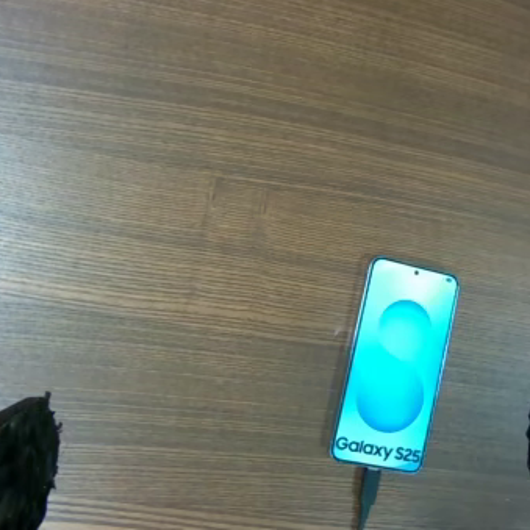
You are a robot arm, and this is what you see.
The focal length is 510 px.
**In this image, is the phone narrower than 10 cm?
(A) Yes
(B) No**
(A) Yes

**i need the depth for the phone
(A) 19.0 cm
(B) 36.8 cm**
(B) 36.8 cm

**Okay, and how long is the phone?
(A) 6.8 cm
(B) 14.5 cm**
(B) 14.5 cm

